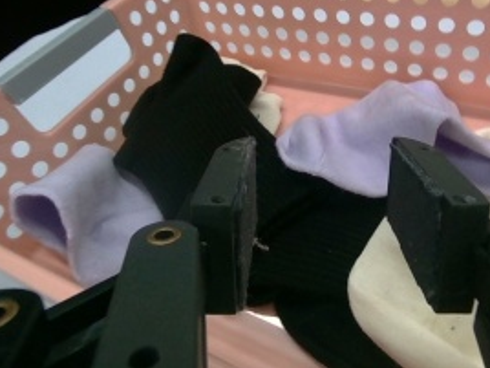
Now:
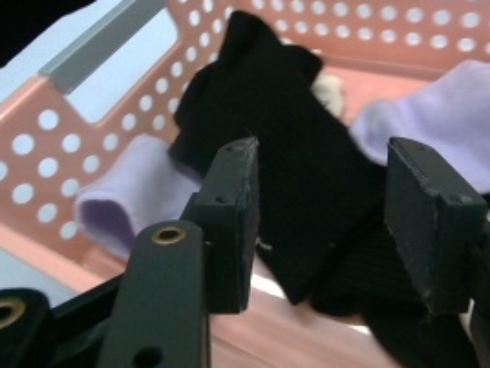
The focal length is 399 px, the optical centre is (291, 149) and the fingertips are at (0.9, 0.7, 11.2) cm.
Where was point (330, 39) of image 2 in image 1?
[272, 60]
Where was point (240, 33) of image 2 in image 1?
[184, 54]
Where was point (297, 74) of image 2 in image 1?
[232, 90]
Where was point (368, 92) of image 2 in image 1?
[305, 108]
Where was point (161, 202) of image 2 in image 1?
[101, 204]
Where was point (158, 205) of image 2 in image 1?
[97, 207]
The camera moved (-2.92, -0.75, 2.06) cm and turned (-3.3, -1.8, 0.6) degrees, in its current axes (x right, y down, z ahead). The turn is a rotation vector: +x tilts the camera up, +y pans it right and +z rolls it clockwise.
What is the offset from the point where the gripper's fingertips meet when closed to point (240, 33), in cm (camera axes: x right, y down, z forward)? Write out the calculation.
Match in image 1: (184, 54)
Lens distortion: small
Without the rotation = (184, 54) rotated by (3.3, 1.8, -0.6) degrees = (195, 31)
Shift in x = 195 − 240 = -45 px
Pixels from centre = 195 − 291 = -96 px
Depth = (focal length × move right − pixels from centre × move ahead) ÷ shift = (399 × (-2.92) − (-96) × 2.06) ÷ (-45) = (-1165.08 − (-197.76)) ÷ (-45) = -967.32 ÷ (-45) = 21.5 cm
Right of the camera = (x − centre x) × depth ÷ focal length = (240 − 291) × 21.5 ÷ 399 = -2.7 cm
Down from the camera = (y − centre y) × depth ÷ focal length = (33 − 149) × 21.5 ÷ 399 = -6.3 cm
Offset = (right, down, depth) − fingertips = (-2.7, -6.3, 21.5) − (0.9, 0.7, 11.2) = (-3.6, -7.0, 10.3) cm
If I closed now, would that point be between the fingertips? no
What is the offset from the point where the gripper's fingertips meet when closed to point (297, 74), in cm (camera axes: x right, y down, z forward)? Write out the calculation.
Match in image 1: (232, 90)
Lens distortion: small
Without the rotation = (232, 90) rotated by (3.3, 1.8, -0.6) degrees = (243, 67)
Shift in x = 243 − 297 = -54 px
Pixels from centre = 243 − 291 = -48 px
Depth = (focal length × move right − pixels from centre × move ahead) ÷ shift = (399 × (-2.92) − (-48) × 2.06) ÷ (-54) = (-1165.08 − (-98.88)) ÷ (-54) = -1066.2 ÷ (-54) = 19.7 cm
Right of the camera = (x − centre x) × depth ÷ focal length = (297 − 291) × 19.7 ÷ 399 = 0.3 cm
Down from the camera = (y − centre y) × depth ÷ focal length = (74 − 149) × 19.7 ÷ 399 = -3.7 cm
Offset = (right, down, depth) − fingertips = (0.3, -3.7, 19.7) − (0.9, 0.7, 11.2) = (-0.6, -4.4, 8.5) cm
If I closed now, would that point be between the fingertips? no
